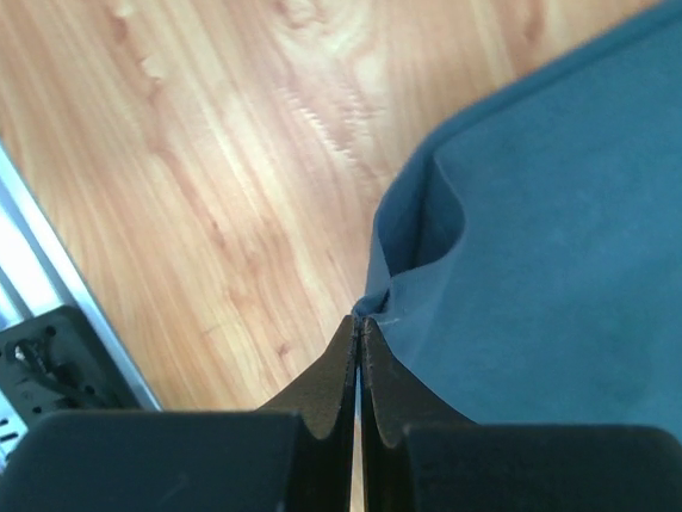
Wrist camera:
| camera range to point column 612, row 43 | 19.2 centimetres |
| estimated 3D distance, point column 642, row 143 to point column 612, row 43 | 4.5 centimetres |
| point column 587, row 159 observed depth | 20.6 centimetres |
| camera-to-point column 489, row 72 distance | 20.3 centimetres |
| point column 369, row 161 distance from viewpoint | 22.1 centimetres |
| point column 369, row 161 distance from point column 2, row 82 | 18.3 centimetres |
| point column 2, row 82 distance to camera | 23.5 centimetres |
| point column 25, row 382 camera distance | 27.9 centimetres |
